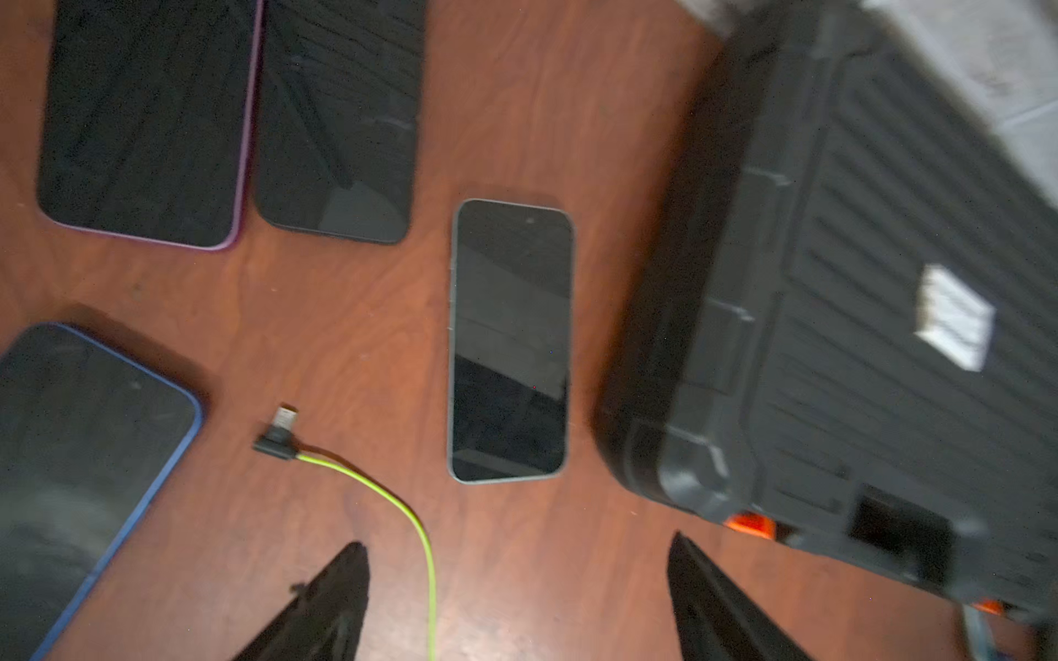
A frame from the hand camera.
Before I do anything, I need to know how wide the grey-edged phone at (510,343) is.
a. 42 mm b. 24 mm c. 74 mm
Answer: c
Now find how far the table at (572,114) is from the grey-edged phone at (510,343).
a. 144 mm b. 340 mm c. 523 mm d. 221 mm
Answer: a
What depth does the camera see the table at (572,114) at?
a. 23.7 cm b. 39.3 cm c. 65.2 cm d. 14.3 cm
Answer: a
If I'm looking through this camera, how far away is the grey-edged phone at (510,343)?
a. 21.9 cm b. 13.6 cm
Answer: a
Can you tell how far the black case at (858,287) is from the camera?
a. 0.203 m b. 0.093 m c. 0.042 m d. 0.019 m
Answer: a
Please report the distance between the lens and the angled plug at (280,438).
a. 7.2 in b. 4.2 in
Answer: a
